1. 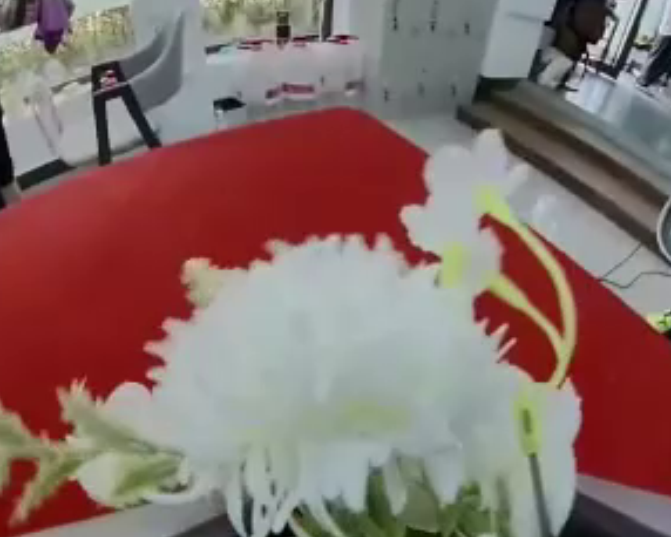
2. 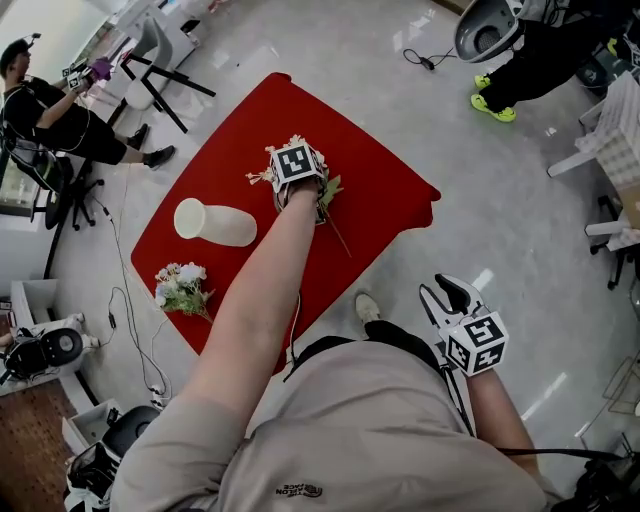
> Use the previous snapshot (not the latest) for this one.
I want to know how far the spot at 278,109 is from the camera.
Approximately 2.15 metres
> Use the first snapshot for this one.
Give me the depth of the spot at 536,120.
Approximately 2.15 metres
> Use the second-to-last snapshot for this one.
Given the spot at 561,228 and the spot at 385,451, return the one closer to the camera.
The spot at 385,451
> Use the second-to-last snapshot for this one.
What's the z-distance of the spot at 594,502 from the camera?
Approximately 0.06 metres
